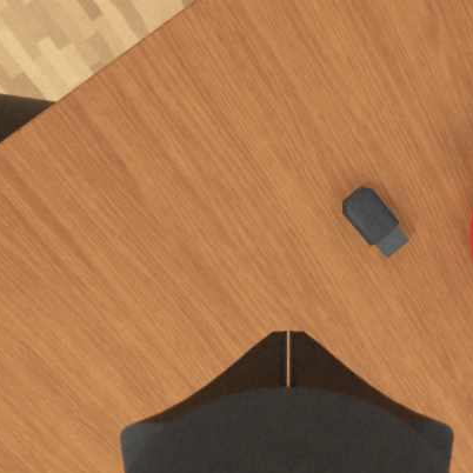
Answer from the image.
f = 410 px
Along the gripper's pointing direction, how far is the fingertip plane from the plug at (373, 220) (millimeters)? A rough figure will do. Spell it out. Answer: One hundred forty-five millimetres.
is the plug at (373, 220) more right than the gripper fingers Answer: Yes.
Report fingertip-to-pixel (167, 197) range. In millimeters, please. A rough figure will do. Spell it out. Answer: One hundred eighty millimetres.
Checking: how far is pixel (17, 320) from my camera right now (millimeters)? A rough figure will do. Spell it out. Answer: Three hundred nine millimetres.
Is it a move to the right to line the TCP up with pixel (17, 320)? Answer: No.
